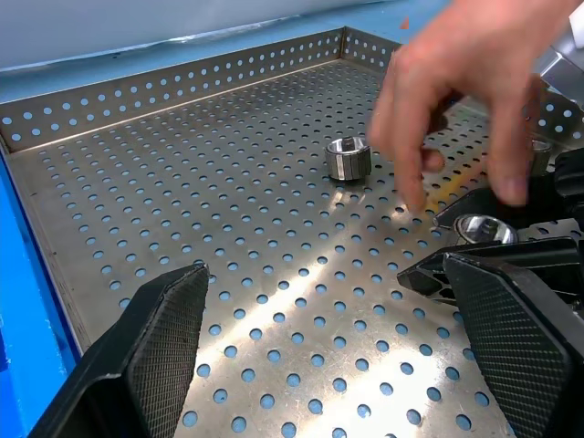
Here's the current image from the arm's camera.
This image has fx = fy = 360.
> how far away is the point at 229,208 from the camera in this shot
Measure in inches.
11.5
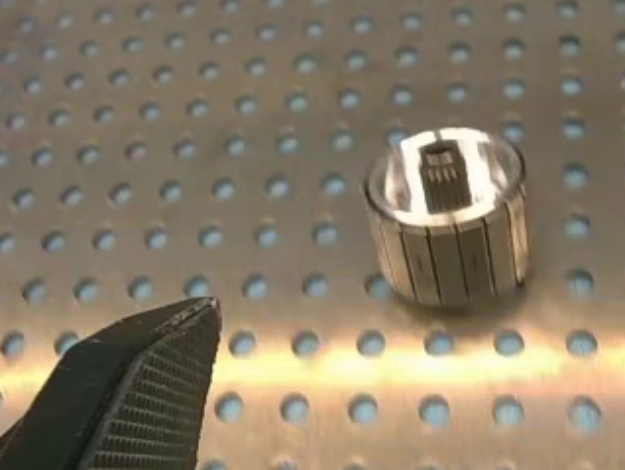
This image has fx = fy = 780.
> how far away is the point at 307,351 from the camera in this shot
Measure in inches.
8.8
